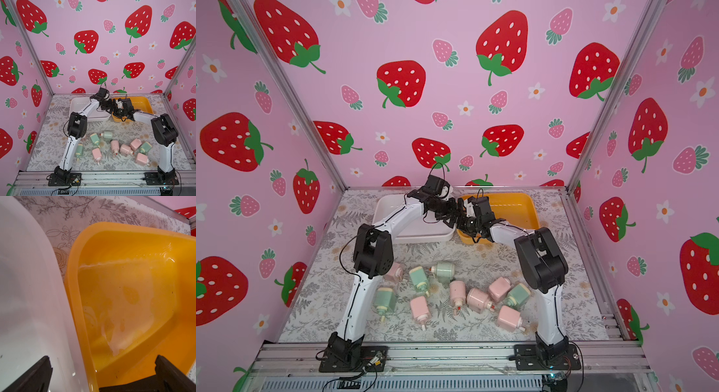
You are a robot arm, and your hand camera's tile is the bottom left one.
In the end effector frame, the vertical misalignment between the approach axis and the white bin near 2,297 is 3.7 cm up.
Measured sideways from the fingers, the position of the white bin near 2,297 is 10.4 cm to the left.
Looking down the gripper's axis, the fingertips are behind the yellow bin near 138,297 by 13.9 cm.
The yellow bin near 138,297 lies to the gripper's right.
